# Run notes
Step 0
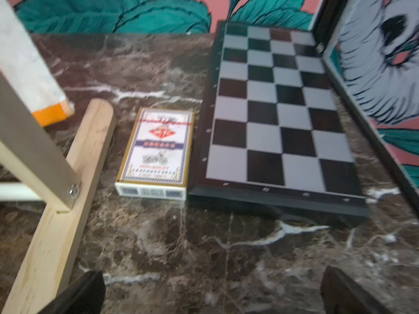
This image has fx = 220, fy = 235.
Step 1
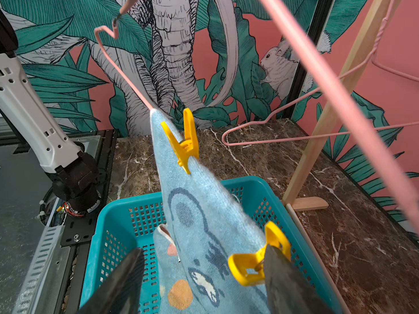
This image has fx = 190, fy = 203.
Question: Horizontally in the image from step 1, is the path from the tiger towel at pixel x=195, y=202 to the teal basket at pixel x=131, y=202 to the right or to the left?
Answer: left

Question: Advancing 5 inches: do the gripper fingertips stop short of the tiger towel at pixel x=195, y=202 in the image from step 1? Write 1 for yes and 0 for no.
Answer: 0

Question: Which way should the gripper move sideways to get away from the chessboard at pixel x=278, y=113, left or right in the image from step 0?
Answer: left

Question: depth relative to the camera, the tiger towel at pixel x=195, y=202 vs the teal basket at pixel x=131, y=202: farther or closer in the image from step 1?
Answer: closer

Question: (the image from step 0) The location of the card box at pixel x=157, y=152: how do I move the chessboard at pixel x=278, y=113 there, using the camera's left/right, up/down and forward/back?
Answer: left: 5 inches, down: 1 inch, back: 1 inch

